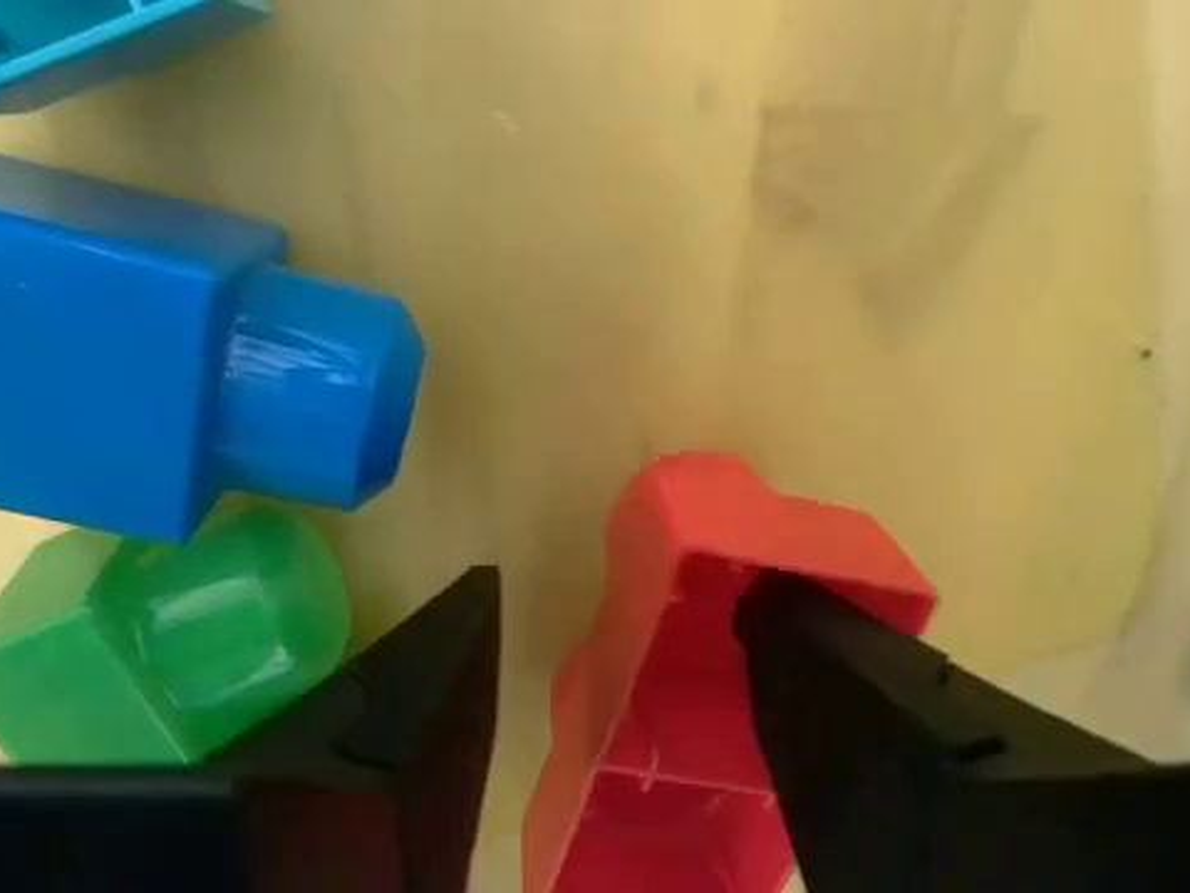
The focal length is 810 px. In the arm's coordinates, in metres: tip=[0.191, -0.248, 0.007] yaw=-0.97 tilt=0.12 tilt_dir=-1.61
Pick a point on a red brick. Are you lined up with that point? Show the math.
Red brick: at (702, 596)
Spot straight below the gripper: (621, 594)
Offset right in the picture: about 0.009 m
Offset up in the picture: about 0.005 m
Picture right, in the arm's axes = (cos(yaw), sin(yaw)) = (cos(-0.97), sin(-0.97)) = (0.565, -0.825)
Picture up, in the arm's axes = (-sin(yaw), cos(yaw)) = (0.825, 0.565)
Move = offset right * picture right + offset up * picture up = 0.009 * (0.565, -0.825) + 0.005 * (0.825, 0.565) = (0.009, -0.005) m
Goal = tip + move = (0.191, -0.248) + (0.009, -0.005) = (0.200, -0.253) m
Length of the move = sqrt(0.009^2 + (-0.005)^2) = 0.010 m
Lined up (within 0.02 m)? 0.010 < 0.02, so yes
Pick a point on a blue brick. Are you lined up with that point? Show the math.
Blue brick: at (21, 323)
Spot straight below the gripper: (621, 594)
Offset right in the picture: about -0.060 m
Offset up in the picture: about 0.043 m
Picture right, in the arm's axes = (cos(yaw), sin(yaw)) = (cos(-0.97), sin(-0.97)) = (0.565, -0.825)
Picture up, in the arm's axes = (-sin(yaw), cos(yaw)) = (0.825, 0.565)
Move = offset right * picture right + offset up * picture up = -0.060 * (0.565, -0.825) + 0.043 * (0.825, 0.565) = (0.002, 0.074) m
Goal = tip + move = (0.191, -0.248) + (0.002, 0.074) = (0.193, -0.174) m
Length of the move = sqrt(0.002^2 + 0.074^2) = 0.074 m
Lined up (within 0.02 m)? 0.074 >= 0.02, so no
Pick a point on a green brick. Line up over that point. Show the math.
Green brick: at (157, 646)
Spot straight below the gripper: (621, 594)
Offset right in the picture: about -0.058 m
Offset up in the picture: about 0.002 m
Picture right, in the arm's axes = (cos(yaw), sin(yaw)) = (cos(-0.97), sin(-0.97)) = (0.565, -0.825)
Picture up, in the arm's axes = (-sin(yaw), cos(yaw)) = (0.825, 0.565)
Move = offset right * picture right + offset up * picture up = -0.058 * (0.565, -0.825) + 0.002 * (0.825, 0.565) = (-0.031, 0.049) m
Goal = tip + move = (0.191, -0.248) + (-0.031, 0.049) = (0.160, -0.199) m
Length of the move = sqrt((-0.031)^2 + 0.049^2) = 0.058 m
Already lined up (within 0.02 m)? 0.058 >= 0.02, so no
